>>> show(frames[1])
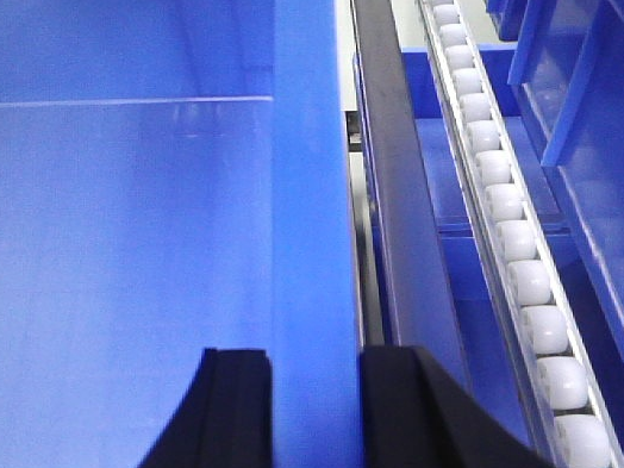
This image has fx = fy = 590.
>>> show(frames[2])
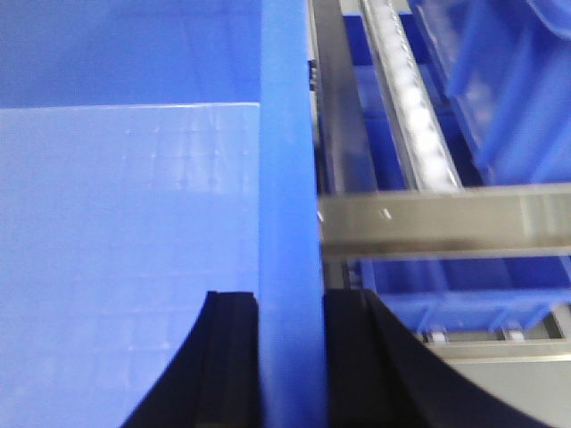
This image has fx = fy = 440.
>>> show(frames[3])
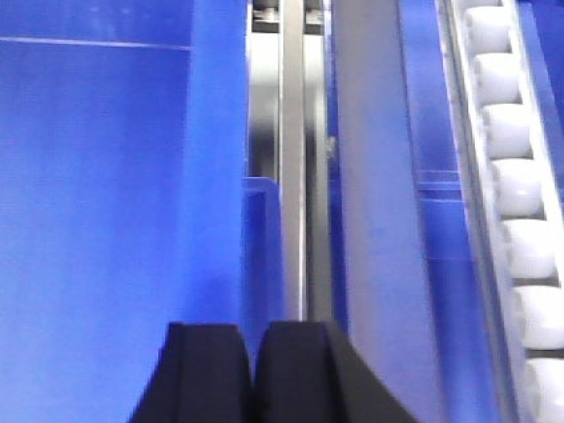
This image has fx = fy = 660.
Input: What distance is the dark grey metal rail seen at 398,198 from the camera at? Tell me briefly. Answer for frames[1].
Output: Somewhere near 37.4 centimetres.
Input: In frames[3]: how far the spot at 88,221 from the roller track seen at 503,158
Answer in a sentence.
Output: I'd say 22.2 centimetres.
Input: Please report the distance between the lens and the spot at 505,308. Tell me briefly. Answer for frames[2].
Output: Close to 81.3 centimetres.
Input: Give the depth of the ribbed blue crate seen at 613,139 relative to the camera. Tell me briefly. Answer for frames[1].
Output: 36.7 centimetres.
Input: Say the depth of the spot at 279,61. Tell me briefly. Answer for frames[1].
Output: About 15.4 centimetres from the camera.
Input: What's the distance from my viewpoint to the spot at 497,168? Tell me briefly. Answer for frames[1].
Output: Approximately 46.3 centimetres.
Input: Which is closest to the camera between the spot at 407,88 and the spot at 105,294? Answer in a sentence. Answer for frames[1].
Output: The spot at 105,294 is nearer.
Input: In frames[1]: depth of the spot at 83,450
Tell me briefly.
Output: 24.9 centimetres or so.
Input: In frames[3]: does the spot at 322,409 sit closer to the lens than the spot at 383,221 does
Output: Yes
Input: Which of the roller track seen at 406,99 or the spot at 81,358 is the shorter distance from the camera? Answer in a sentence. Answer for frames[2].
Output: The spot at 81,358 is nearer.
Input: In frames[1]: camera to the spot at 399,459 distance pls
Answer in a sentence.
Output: The spot at 399,459 sits about 8.2 centimetres away.
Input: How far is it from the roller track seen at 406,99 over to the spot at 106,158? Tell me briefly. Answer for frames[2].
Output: Looks like 31.6 centimetres.
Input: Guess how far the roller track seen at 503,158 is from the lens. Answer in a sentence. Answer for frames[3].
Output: Its depth is about 36.5 centimetres.
